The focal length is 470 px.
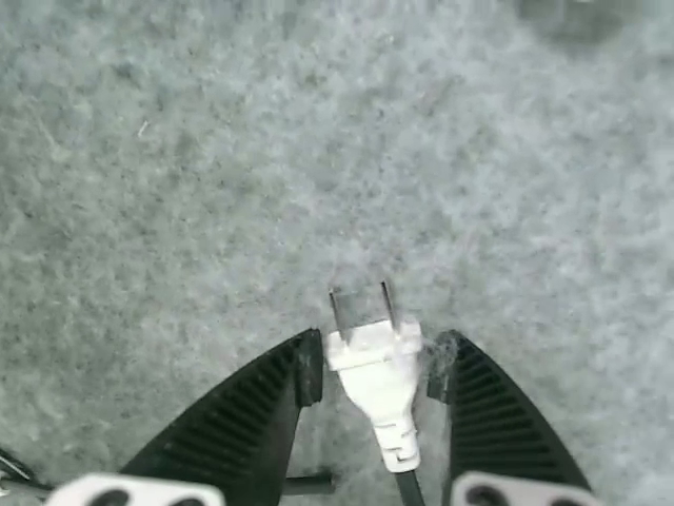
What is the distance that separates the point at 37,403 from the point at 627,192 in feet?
0.616

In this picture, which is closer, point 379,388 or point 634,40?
point 634,40

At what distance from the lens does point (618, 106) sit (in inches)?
3.71

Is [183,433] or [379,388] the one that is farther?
[379,388]

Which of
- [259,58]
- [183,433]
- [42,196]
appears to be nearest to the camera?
[183,433]

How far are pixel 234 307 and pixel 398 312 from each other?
0.046 meters

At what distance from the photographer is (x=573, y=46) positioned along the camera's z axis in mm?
94

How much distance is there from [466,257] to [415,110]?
0.116ft

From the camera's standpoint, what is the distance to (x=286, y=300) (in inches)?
4.99

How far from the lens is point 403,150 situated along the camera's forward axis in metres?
0.108

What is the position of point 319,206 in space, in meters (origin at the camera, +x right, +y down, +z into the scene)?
(-0.006, -0.012, 0.117)

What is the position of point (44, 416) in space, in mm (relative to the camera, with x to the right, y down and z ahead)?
(-104, 57, 165)

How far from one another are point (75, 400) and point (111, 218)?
0.067 meters

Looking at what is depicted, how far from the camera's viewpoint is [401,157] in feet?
0.355

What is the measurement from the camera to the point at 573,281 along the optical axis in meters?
0.106

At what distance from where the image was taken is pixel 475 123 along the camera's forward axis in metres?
0.102

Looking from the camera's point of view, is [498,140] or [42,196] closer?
[498,140]

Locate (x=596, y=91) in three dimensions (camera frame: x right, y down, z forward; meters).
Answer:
(0.050, -0.032, 0.095)

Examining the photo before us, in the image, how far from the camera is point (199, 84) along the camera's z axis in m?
0.116

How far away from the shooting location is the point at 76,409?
15.9 cm

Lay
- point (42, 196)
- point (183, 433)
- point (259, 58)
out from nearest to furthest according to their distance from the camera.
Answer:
point (183, 433), point (259, 58), point (42, 196)

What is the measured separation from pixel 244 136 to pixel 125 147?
3.5 centimetres
